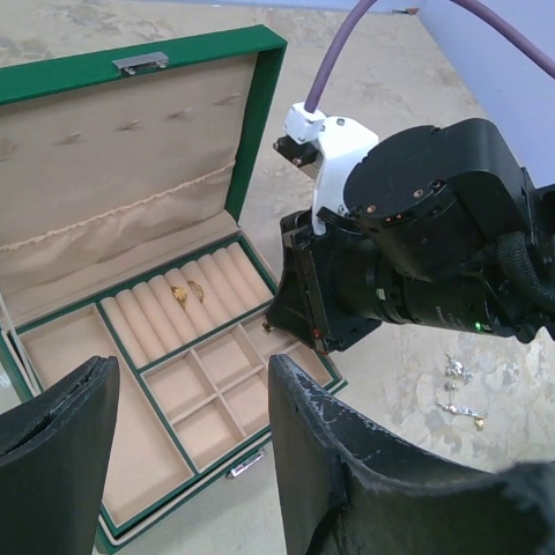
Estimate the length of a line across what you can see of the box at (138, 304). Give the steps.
Actual span ≈ 28.7 cm
Endpoints: (95, 53), (174, 507)
Span in the image = √((174 - 95)² + (507 - 53)²) = 461 px
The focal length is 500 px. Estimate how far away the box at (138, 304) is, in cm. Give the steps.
Distance from the camera = focal length × actual span / span in the image = 500 × 28.7 / 461 = 31.1 cm
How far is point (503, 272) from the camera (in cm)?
24.0
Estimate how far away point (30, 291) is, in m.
0.37
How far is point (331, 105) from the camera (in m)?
0.68
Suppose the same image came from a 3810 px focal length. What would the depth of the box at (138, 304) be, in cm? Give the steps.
Distance from the camera = focal length × actual span / span in the image = 3810 × 28.7 / 461 = 237.2 cm
